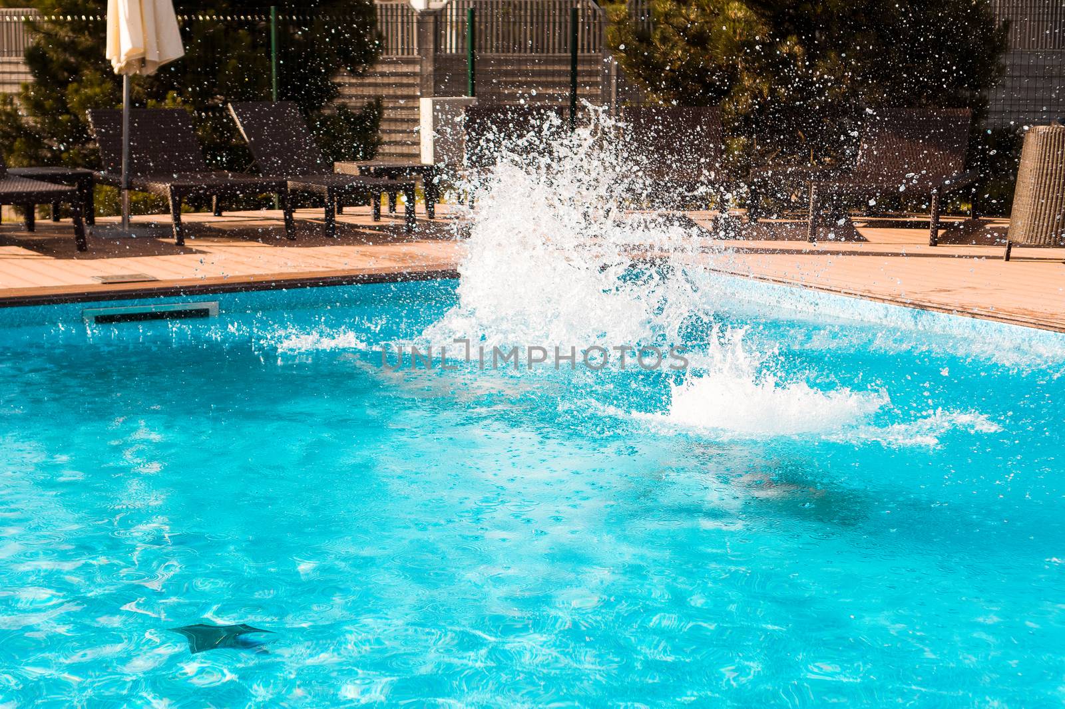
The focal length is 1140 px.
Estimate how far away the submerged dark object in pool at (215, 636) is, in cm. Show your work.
Edges: (184, 636), (270, 632)
True span ≈ 23.4 cm
Span in the image = √((270 − 184)² + (636 − 632)²) = 86 px
Distance from the camera = focal length × true span ÷ span in the image = 1140 × 23.4 ÷ 86 = 310.2 cm
